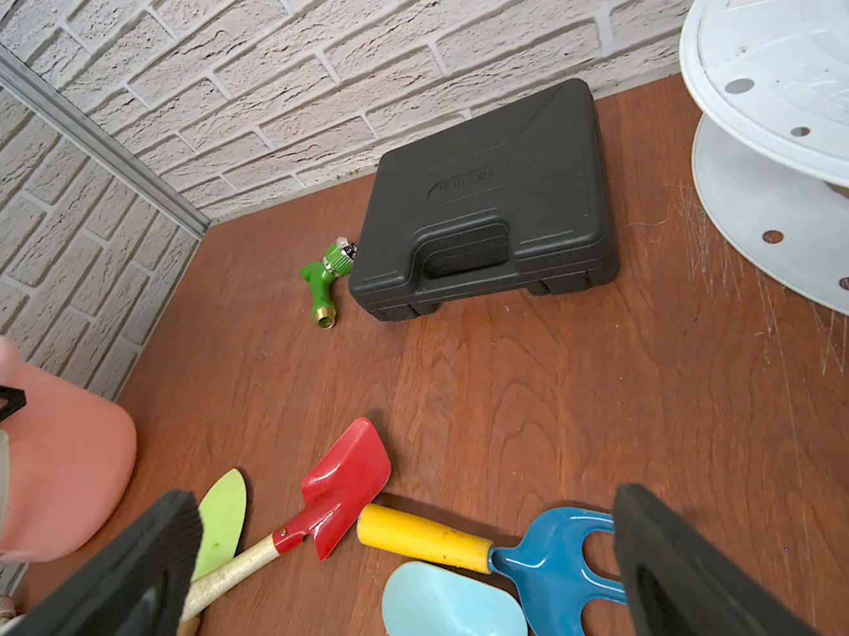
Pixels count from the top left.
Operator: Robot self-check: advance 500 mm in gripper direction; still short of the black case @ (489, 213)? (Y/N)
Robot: N.
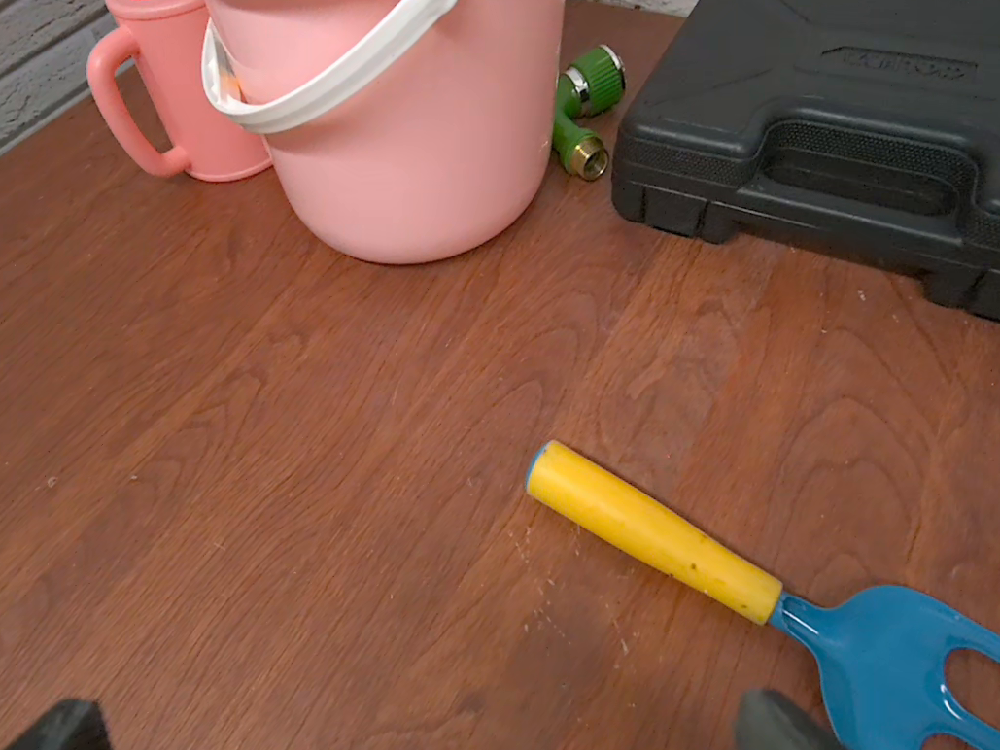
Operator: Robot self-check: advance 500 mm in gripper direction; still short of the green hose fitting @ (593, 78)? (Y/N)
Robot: N.
